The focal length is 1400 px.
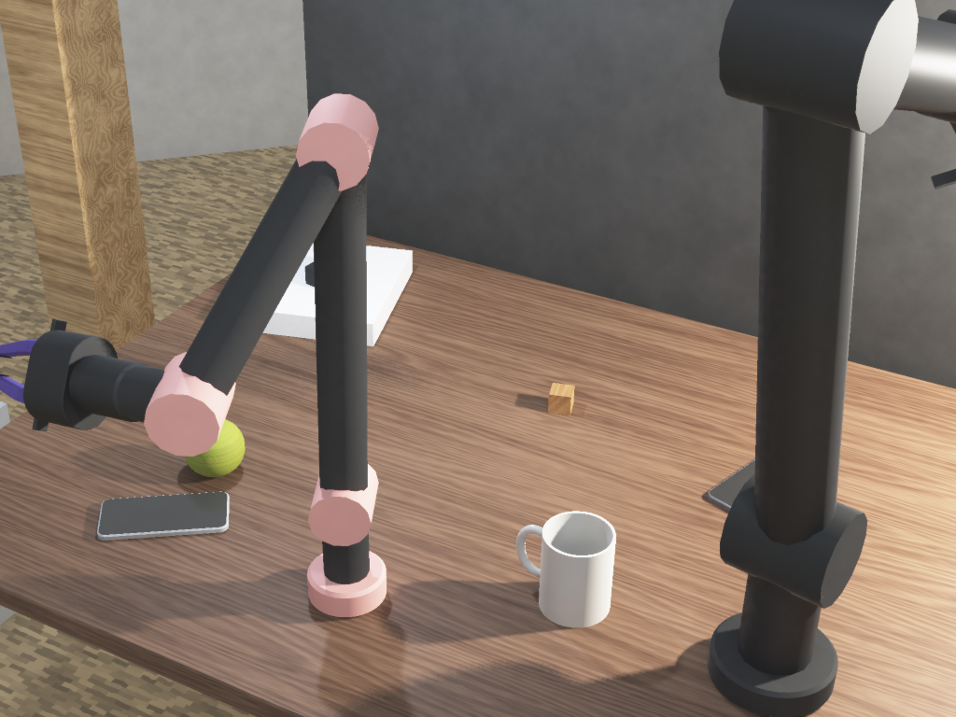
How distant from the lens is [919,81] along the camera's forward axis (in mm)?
1094

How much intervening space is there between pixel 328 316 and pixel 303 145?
18.5 centimetres

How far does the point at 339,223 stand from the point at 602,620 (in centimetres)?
54.7

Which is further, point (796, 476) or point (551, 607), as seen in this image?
point (551, 607)

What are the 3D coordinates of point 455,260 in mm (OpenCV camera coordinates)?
(-37, -160, 2274)

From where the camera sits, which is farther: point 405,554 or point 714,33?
point 714,33

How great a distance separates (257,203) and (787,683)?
3469 millimetres

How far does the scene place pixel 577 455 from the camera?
1812 millimetres

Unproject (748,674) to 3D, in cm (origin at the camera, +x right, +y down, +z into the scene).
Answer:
(27.5, 32.2, 142.7)

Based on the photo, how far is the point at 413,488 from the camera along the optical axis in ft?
5.723

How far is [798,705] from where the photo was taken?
4.635 feet

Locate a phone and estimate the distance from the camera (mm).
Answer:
[163, 515], 1676 mm

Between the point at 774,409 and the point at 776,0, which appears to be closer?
the point at 776,0

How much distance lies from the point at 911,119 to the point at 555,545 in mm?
771

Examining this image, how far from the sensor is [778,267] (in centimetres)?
112.8

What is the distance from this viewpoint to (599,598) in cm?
152.2

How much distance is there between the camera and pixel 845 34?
3.173ft

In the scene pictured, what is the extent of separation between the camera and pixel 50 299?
2.999 metres
